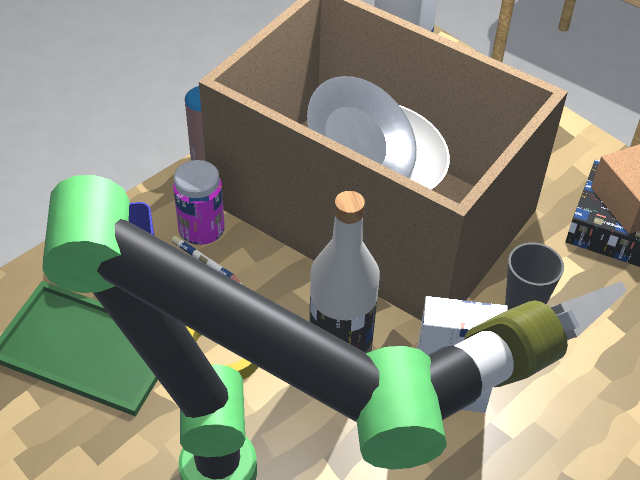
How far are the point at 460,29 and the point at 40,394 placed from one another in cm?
181.2

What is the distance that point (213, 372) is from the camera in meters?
1.013

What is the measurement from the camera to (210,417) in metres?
1.022

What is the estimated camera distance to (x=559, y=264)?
127.1 cm

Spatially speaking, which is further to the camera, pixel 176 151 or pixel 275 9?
pixel 275 9

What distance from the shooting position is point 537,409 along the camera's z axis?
1.233 meters

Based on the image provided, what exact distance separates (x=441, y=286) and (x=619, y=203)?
29.0 cm

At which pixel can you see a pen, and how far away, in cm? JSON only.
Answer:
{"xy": [202, 257], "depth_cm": 136.2}

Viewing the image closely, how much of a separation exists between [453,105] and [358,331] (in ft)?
1.310

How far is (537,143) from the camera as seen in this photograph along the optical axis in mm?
1270

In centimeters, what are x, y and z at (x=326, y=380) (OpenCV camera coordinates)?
(0.5, 10.8, 78.5)

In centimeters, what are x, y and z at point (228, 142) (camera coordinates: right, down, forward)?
(-11.8, -12.6, 132.0)

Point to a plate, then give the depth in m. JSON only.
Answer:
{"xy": [364, 122], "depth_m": 1.376}

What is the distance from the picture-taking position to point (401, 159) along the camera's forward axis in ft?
4.500

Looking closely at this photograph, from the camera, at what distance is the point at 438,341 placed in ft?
3.711

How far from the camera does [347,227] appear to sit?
1.046m

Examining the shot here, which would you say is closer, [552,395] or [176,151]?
[552,395]

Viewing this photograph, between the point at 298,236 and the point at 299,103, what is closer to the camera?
the point at 298,236

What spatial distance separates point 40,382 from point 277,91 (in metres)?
0.508
